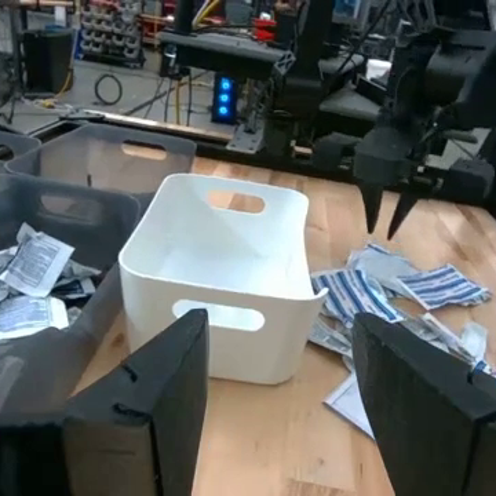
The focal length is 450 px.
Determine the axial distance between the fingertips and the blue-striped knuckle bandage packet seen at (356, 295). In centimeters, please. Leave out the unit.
27.9
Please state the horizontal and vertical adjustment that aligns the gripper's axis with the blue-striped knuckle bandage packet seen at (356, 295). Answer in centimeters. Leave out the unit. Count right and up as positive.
(9.2, -12.4)
